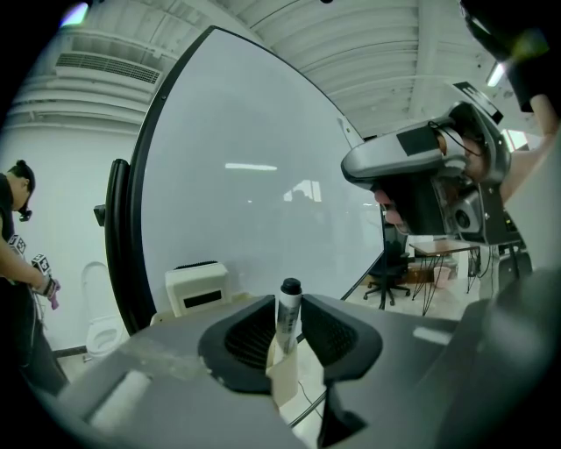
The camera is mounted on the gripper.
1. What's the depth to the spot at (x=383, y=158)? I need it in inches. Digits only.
3.2
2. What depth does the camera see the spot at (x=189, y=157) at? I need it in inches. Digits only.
5.4
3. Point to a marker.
(x=287, y=316)
